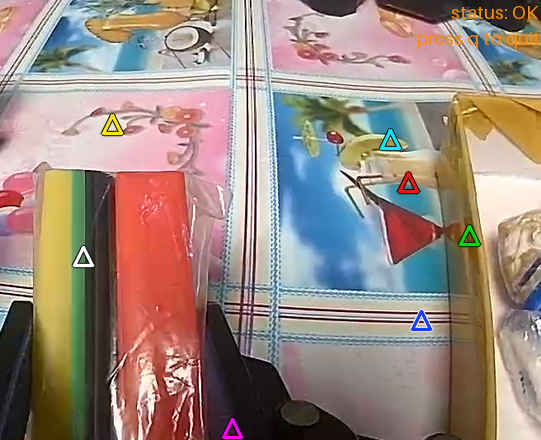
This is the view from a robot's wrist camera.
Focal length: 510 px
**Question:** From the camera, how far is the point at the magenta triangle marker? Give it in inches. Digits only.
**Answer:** 3.3

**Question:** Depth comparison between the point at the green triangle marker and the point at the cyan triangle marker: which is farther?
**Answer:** point at the cyan triangle marker

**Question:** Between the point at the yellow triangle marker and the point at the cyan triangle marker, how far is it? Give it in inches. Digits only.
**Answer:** 5.6

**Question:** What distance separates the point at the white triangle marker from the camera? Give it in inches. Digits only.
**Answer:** 4.5

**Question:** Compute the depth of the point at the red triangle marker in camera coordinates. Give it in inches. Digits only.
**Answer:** 9.2

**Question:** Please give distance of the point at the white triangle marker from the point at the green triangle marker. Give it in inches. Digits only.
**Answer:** 5.0

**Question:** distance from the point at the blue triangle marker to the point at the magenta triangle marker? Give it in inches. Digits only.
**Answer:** 4.8

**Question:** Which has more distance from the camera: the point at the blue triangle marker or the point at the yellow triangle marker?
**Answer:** point at the yellow triangle marker

